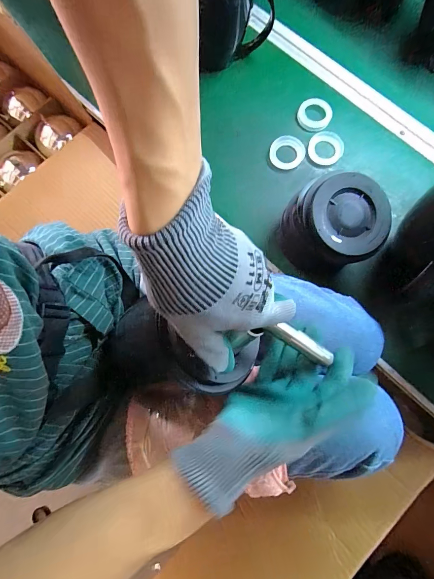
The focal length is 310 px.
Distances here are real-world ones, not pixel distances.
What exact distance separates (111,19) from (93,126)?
0.588 metres

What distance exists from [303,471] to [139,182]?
1.105 ft

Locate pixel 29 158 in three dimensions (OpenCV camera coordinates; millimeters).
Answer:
(-374, -261, 628)

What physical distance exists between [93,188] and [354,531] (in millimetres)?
673

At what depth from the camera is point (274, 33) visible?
1.906 feet

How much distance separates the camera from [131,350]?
1.310 ft

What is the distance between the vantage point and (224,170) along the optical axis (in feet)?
1.874

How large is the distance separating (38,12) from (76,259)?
695mm

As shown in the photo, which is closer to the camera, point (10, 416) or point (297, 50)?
point (10, 416)

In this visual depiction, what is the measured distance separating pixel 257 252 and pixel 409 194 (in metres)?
0.437

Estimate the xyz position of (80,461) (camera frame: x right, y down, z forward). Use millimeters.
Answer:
(-163, 205, 374)

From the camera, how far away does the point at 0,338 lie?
9.00 inches

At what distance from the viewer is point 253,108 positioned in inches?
22.97

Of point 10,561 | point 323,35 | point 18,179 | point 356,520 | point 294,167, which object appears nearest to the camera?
point 10,561

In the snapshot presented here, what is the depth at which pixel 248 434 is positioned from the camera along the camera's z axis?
0.255m

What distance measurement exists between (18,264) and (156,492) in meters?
0.225

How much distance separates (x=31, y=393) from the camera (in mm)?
280

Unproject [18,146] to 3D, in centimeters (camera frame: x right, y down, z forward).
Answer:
(-39.8, -28.7, 63.2)

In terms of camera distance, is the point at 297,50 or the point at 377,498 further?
the point at 297,50

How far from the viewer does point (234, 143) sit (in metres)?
0.578

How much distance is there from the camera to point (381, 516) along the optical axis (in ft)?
1.351

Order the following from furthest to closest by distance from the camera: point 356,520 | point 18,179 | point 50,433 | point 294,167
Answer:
point 18,179
point 294,167
point 356,520
point 50,433

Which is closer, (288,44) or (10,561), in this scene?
(10,561)
